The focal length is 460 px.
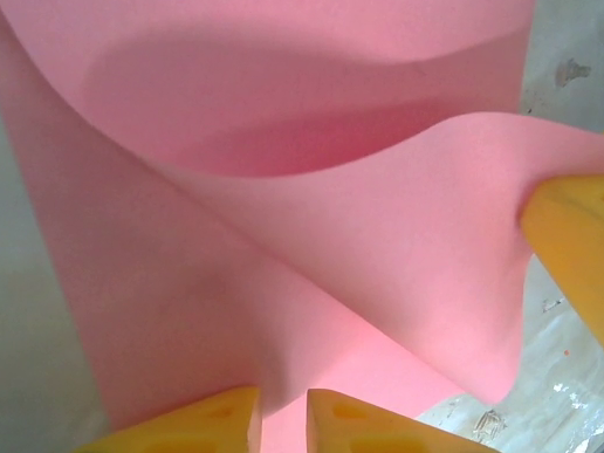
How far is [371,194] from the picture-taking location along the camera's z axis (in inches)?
3.24

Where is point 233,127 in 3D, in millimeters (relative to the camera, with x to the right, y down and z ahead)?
(-10, -14, 67)

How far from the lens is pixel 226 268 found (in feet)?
0.246

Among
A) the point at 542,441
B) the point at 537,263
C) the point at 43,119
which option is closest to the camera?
the point at 43,119

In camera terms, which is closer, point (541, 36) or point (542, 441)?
point (541, 36)

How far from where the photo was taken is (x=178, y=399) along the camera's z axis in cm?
8.0

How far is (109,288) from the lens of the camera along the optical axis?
0.215ft

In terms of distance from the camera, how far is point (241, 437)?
0.068m

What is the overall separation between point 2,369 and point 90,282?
0.018m

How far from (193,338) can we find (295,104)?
0.042 meters

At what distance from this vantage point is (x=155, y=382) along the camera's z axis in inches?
2.99

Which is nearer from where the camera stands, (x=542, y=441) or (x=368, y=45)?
(x=368, y=45)

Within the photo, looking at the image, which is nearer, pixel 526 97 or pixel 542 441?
pixel 526 97

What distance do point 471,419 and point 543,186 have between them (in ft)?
0.323

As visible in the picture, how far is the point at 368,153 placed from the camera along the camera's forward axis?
0.083m

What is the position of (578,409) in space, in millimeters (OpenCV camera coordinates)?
(124, 82, 207)

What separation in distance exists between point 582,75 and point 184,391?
0.118m

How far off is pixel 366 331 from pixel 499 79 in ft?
0.198

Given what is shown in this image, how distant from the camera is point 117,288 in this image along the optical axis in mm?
66

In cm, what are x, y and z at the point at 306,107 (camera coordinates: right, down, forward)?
(0.1, -1.9, 7.3)

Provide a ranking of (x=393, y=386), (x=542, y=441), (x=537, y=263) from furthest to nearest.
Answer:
(x=542, y=441) → (x=537, y=263) → (x=393, y=386)

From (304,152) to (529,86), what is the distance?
63mm

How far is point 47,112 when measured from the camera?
0.178 feet
